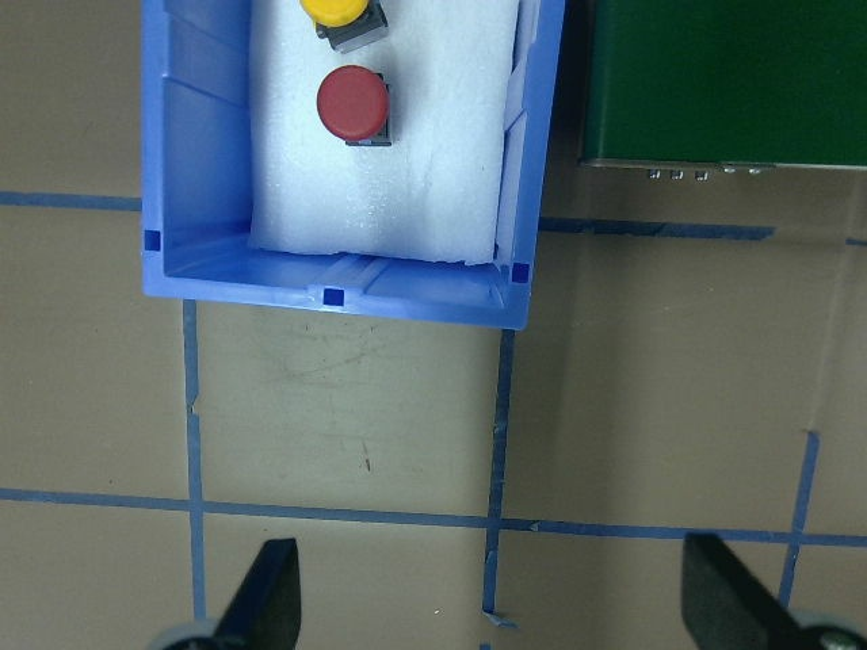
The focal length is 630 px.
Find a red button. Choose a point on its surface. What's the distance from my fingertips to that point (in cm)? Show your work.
Where the fingertips would meet: at (485, 552), depth ≈ 16.0 cm
Red button: at (354, 103), depth ≈ 33.2 cm
Ahead = object depth - fingertip depth = 33.2 - 16.0 = 17.2 cm
Right of the fingertips ≈ -5.6 cm
Down from the fingertips ≈ -17.6 cm
Total distance = √(ahead² + right² + down²) = √(17.2² + (-5.6)² + (-17.6)²) = 25.2 cm
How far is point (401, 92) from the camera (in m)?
0.403
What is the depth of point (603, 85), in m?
0.364
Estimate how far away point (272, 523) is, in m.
0.506
